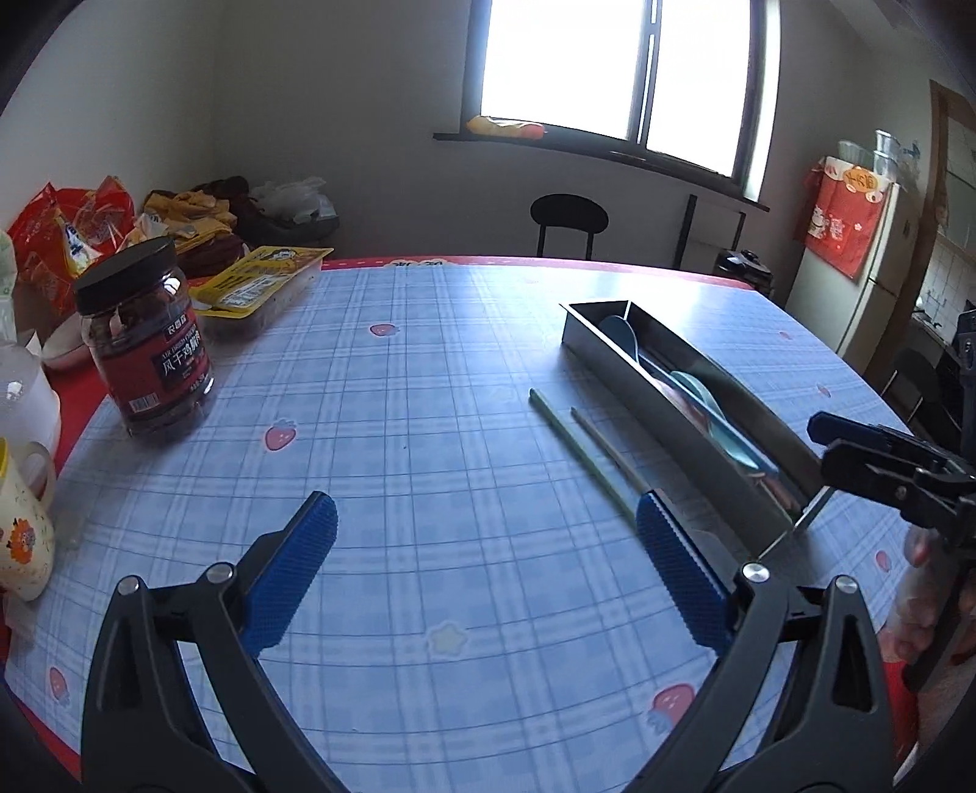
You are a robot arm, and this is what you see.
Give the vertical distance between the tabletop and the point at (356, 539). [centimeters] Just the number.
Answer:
0.0
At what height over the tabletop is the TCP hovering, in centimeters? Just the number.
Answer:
7.5
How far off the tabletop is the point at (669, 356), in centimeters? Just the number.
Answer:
1.6
